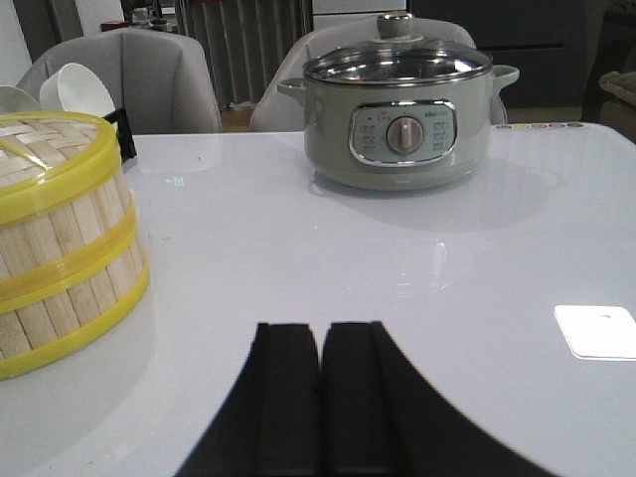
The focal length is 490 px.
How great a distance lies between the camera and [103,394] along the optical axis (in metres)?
0.347

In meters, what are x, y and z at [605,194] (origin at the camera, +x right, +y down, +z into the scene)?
(0.344, -0.039, 0.585)

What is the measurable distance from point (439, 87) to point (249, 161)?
12.81 inches

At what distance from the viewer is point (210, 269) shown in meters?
0.484

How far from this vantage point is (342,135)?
0.573 metres

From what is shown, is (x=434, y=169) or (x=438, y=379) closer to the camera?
(x=438, y=379)

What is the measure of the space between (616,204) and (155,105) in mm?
828

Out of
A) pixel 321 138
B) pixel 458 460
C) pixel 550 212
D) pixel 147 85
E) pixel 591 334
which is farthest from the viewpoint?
pixel 147 85

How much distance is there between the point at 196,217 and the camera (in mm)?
592

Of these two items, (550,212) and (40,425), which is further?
(550,212)

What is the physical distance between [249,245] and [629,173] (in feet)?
1.624

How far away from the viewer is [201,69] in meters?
0.957

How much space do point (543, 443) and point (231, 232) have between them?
0.369 metres

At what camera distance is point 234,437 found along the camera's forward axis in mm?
79

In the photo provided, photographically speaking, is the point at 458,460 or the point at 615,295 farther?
the point at 615,295

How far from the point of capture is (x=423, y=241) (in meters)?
0.505

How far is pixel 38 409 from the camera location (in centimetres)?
33.7

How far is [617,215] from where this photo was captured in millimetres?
537

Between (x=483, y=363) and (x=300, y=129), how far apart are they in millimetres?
688

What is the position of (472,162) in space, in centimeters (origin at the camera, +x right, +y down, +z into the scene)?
(19.3, -7.9, 60.0)

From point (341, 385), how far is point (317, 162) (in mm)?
543

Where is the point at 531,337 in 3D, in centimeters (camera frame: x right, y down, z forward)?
(16.2, 8.2, 36.8)

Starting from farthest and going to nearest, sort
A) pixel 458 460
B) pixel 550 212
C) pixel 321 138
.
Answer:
pixel 321 138, pixel 550 212, pixel 458 460
